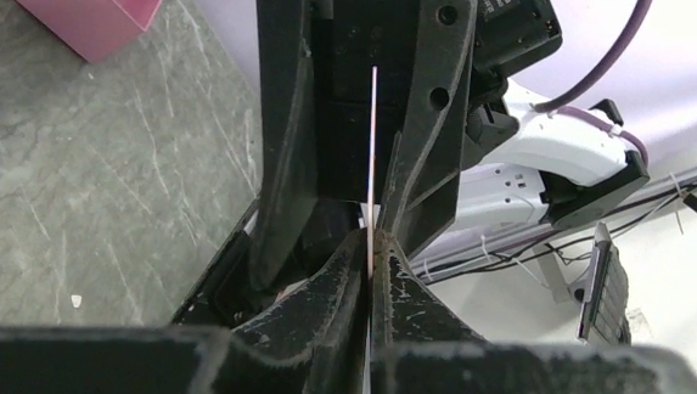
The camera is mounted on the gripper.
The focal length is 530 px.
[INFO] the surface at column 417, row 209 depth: 22.5 cm
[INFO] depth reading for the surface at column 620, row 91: 75.5 cm
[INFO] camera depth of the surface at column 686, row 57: 71.3 cm
